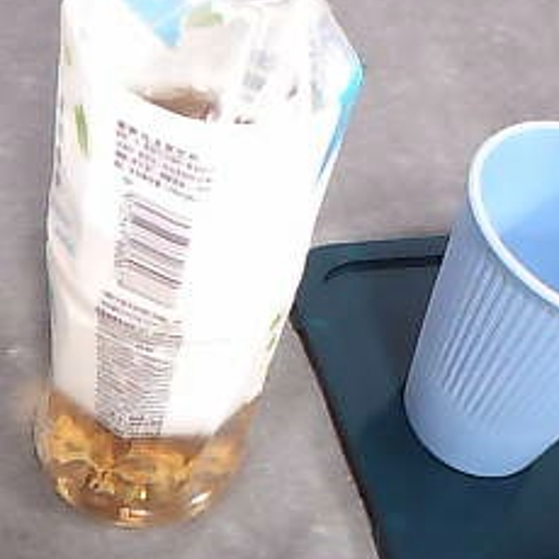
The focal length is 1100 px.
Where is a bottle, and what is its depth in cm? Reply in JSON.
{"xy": [207, 61], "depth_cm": 22.3}
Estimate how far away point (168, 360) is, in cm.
27.7
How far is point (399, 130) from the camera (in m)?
0.49
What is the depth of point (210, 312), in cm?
26.3
